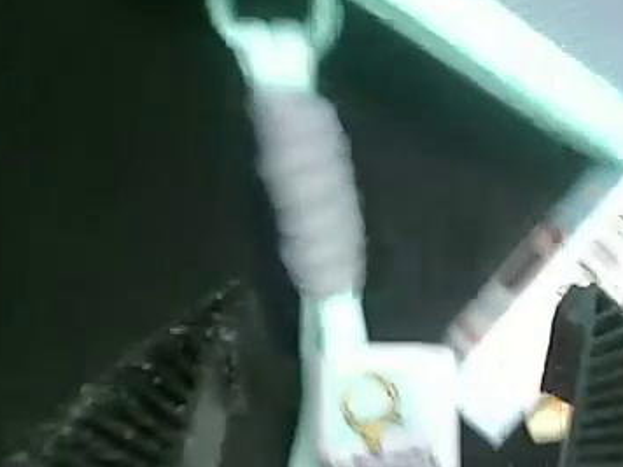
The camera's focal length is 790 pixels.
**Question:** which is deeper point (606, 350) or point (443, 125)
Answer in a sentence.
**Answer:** That would be point (443, 125).

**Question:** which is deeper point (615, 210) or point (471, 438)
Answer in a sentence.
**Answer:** That would be point (471, 438).

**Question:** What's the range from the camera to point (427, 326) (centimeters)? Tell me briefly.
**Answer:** Looks like 17.2 cm.

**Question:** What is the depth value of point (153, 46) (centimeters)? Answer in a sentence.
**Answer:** That's 15.1 cm.

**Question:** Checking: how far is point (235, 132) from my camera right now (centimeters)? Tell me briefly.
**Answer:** 15.7 cm from the camera.

